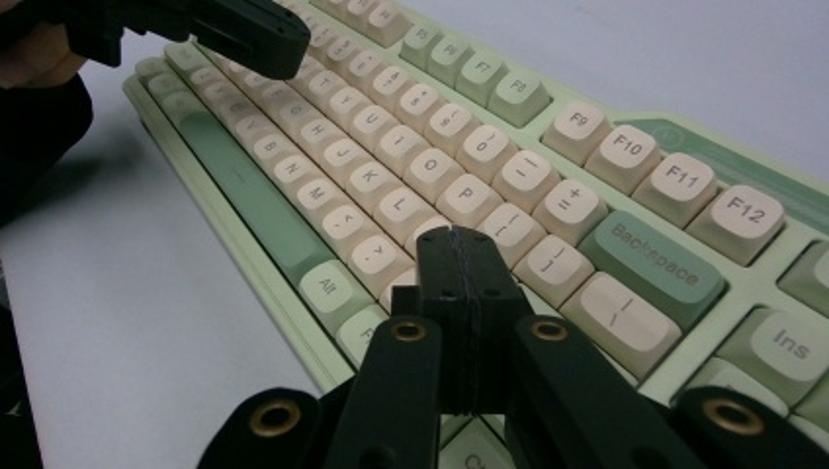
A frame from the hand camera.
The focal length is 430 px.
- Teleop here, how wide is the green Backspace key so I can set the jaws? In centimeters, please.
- 1.8 centimetres
